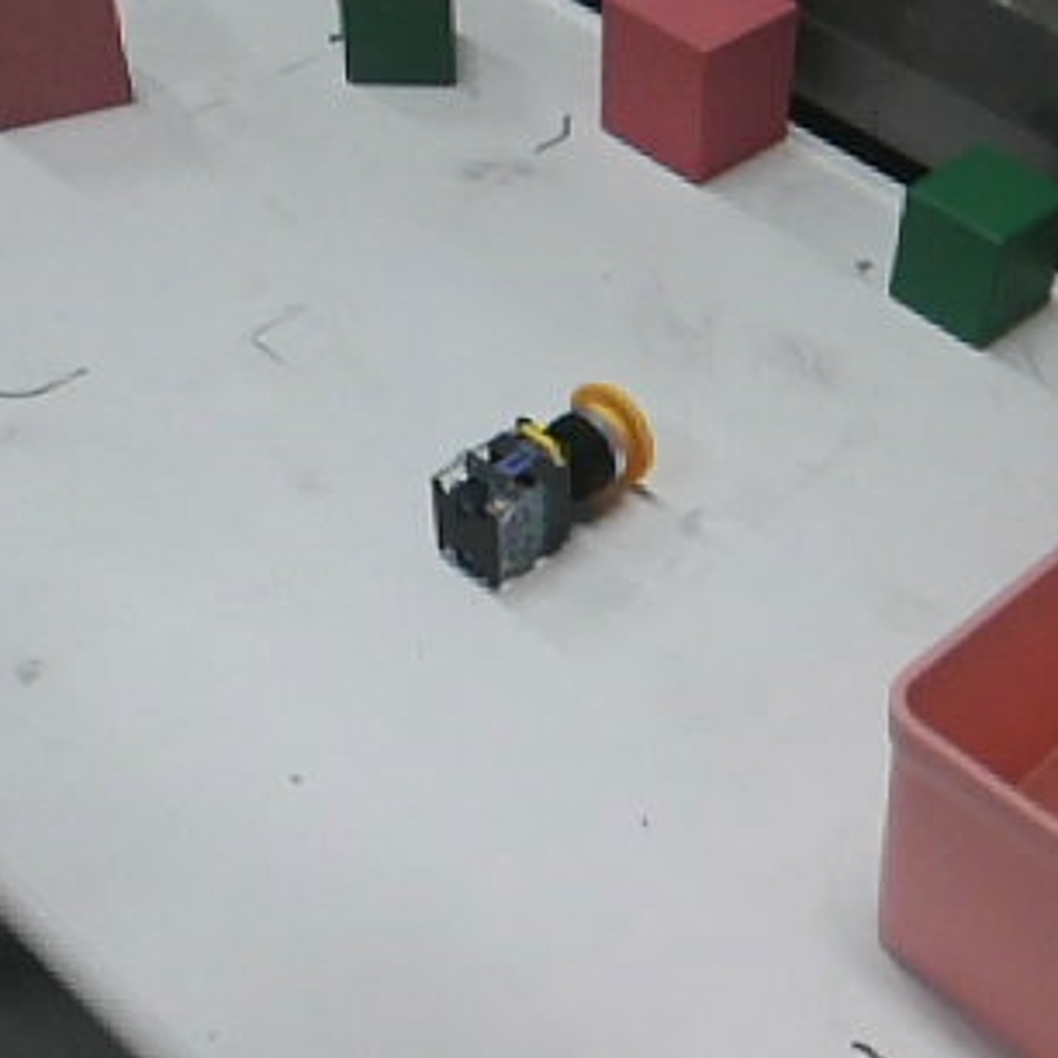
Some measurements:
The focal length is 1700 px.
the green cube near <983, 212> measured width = 2.5 inches
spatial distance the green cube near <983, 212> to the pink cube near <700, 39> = 5.6 inches
